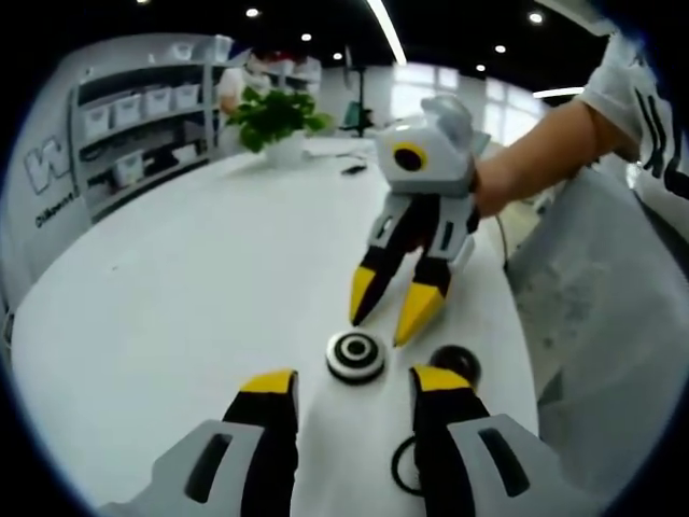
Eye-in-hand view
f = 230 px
Looking through the camera, the potted plant located at (276, 114) is about 57.8 cm away.
The vector from the spot at pixel (297, 203) to the potted plant located at (276, 114) has a length of 40.5 cm.
The direct distance between the spot at pixel (443, 254) and the spot at pixel (240, 350) works out to 17.6 cm.
Depth-wise, of the spot at pixel (479, 218) and the spot at pixel (297, 203), the nearer is the spot at pixel (479, 218).
The z-distance from the camera to the spot at pixel (240, 350) is 16.3 cm.
The picture puts the spot at pixel (256, 445) at a depth of 5.0 cm.
The range from the camera to the spot at pixel (394, 405) is 13.3 cm.
